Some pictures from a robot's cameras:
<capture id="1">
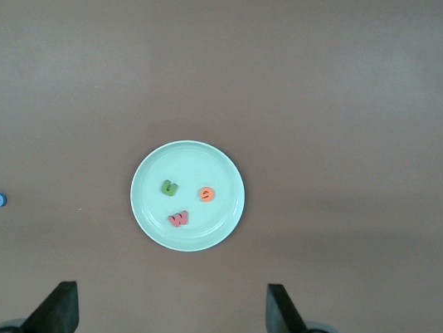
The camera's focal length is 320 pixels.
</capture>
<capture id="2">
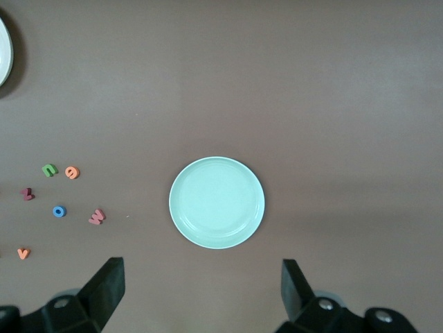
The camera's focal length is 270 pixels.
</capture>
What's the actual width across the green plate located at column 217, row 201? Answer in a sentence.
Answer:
My estimate is 0.200 meters.
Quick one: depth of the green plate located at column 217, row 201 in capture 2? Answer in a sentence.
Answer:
It's about 0.574 meters away.
